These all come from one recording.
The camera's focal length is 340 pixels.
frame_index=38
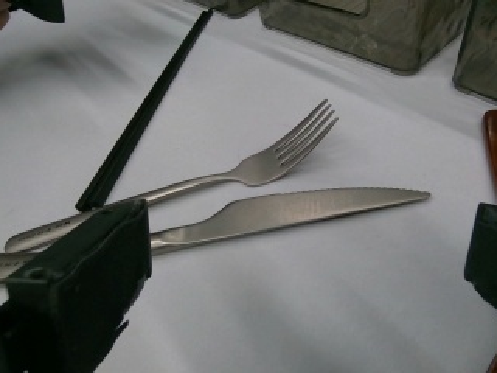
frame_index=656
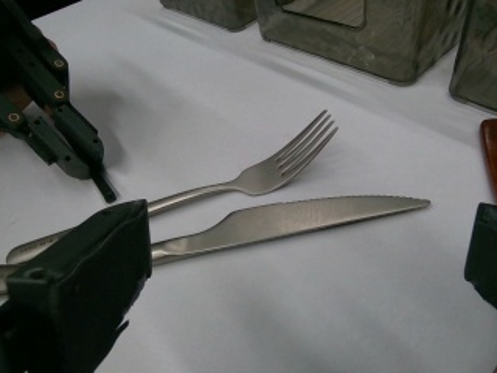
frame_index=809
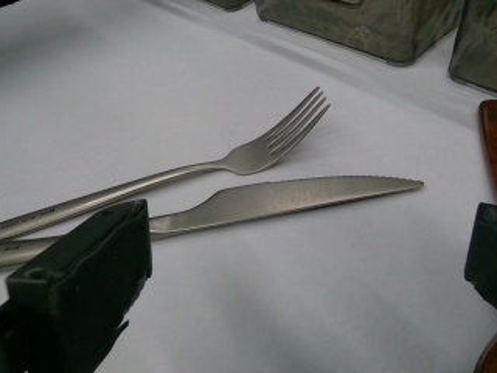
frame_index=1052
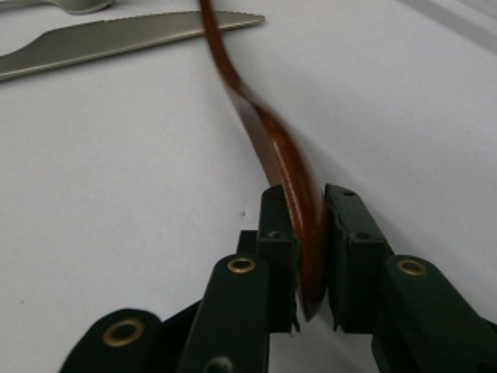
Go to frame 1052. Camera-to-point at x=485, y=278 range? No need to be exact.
about 98 millimetres
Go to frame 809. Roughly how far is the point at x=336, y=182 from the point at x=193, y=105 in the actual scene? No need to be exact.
about 120 millimetres
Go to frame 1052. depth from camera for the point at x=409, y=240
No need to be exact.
about 105 millimetres
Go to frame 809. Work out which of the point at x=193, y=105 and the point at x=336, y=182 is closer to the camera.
the point at x=336, y=182
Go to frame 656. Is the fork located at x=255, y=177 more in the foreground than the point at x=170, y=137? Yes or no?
yes
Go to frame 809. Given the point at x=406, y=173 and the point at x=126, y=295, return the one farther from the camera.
the point at x=406, y=173
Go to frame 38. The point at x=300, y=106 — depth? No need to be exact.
about 216 millimetres
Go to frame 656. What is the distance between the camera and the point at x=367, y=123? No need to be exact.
about 200 millimetres
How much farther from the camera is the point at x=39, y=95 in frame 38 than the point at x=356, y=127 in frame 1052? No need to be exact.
188 millimetres
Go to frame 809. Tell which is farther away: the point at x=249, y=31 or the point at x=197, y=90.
the point at x=249, y=31
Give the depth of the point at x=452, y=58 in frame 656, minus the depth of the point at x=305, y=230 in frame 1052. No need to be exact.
141 millimetres
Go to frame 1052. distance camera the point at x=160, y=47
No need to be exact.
about 149 millimetres
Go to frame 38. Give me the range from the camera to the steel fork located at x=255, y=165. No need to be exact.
about 190 millimetres
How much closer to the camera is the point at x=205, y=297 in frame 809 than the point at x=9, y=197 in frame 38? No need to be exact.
86 millimetres
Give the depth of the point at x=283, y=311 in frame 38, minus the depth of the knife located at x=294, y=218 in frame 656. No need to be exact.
-27 millimetres
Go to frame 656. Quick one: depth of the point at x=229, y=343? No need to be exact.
about 138 millimetres
